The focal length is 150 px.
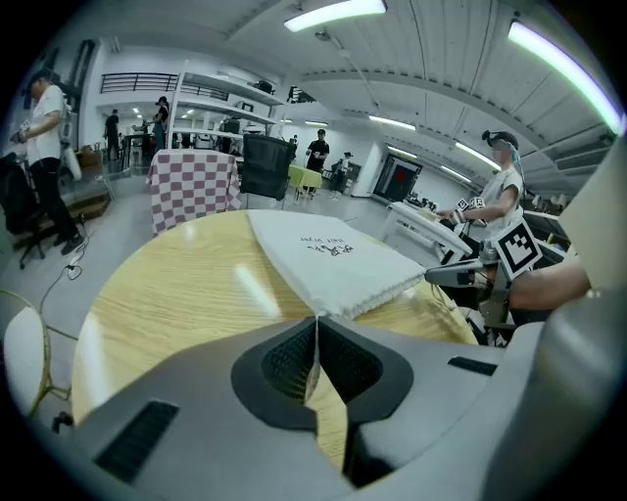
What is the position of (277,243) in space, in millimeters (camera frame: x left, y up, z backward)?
(54, 5, -215)

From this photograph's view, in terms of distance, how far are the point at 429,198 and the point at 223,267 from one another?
21.909 ft

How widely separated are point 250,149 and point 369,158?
5.032 m

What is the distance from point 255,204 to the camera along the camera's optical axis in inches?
92.05

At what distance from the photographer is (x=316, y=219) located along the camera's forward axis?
0.359 m

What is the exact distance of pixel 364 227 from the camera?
112.66 inches

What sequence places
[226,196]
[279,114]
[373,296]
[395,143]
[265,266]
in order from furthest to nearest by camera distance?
[395,143], [279,114], [226,196], [265,266], [373,296]

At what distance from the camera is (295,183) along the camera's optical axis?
2.868 meters

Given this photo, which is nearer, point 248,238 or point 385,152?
point 248,238

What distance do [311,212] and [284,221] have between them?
2498 millimetres

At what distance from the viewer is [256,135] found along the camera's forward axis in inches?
43.65

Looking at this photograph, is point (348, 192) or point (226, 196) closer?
point (226, 196)

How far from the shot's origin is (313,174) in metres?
3.030

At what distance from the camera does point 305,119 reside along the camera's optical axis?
519.8 centimetres

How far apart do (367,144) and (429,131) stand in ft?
7.389

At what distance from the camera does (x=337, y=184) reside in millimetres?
5250

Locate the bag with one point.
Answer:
[328,259]

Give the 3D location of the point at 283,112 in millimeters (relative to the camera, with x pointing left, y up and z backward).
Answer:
(648, 2847, -2448)
